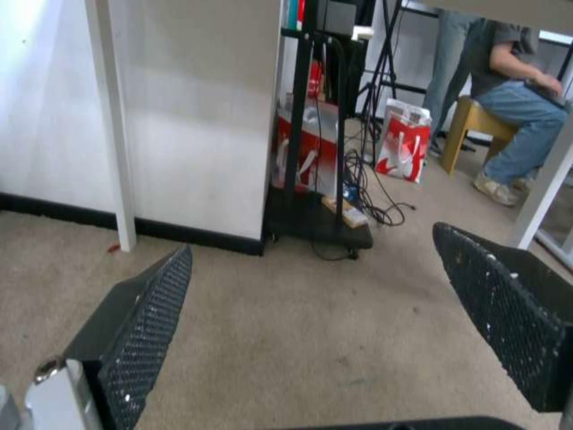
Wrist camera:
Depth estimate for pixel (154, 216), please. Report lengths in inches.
38.9 in
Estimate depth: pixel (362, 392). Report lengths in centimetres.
71.3 cm
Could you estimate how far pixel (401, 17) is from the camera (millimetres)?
2465 mm
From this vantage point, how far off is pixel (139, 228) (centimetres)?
99.7 cm
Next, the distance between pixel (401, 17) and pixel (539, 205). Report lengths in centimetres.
210.5 cm
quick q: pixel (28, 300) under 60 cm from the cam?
no
